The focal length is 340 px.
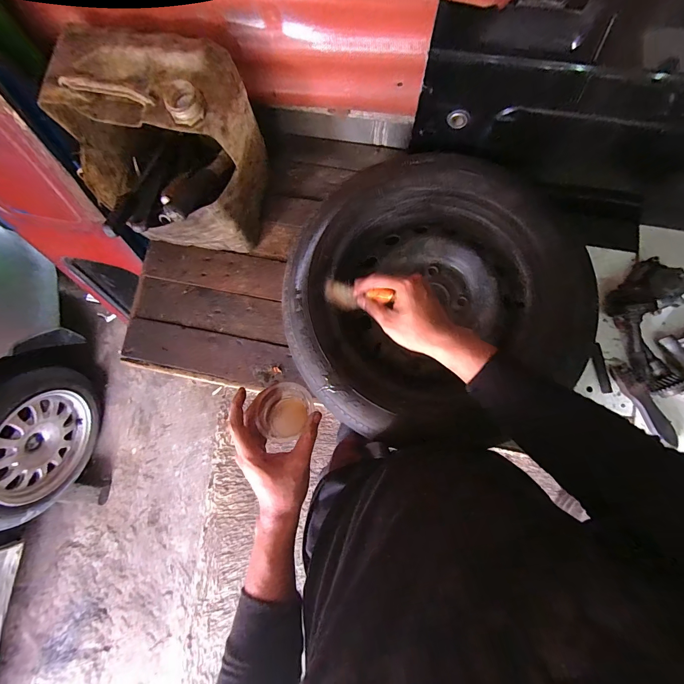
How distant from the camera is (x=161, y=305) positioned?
2.537 ft

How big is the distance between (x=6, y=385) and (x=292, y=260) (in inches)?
43.38

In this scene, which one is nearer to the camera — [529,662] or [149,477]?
[529,662]

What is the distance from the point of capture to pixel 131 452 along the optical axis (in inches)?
56.79

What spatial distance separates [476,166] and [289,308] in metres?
0.43

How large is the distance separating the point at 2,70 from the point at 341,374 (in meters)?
0.71

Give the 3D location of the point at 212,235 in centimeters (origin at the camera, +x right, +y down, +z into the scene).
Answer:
(-26.0, -21.3, 67.0)

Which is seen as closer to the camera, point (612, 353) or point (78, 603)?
point (612, 353)

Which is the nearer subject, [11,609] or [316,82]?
[316,82]

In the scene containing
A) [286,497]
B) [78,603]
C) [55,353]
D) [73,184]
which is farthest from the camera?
[78,603]

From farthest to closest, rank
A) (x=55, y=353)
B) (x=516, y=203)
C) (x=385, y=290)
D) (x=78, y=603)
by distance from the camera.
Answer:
(x=78, y=603), (x=55, y=353), (x=516, y=203), (x=385, y=290)

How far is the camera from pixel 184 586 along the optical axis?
1328 millimetres

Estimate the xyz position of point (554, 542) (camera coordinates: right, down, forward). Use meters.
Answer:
(0.255, 0.241, 0.404)

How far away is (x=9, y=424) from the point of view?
107.5 cm

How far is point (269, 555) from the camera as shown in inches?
14.22

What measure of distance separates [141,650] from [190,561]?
0.36 m

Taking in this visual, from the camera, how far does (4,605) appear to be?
119.1 cm

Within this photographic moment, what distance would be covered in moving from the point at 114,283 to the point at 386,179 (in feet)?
3.11

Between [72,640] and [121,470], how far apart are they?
0.67 m

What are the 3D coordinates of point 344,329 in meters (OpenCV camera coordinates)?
(0.004, -0.021, 0.582)

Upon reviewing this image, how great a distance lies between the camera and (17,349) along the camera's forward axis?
108.5cm

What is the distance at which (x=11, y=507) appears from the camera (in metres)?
1.12

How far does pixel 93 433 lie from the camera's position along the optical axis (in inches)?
55.13
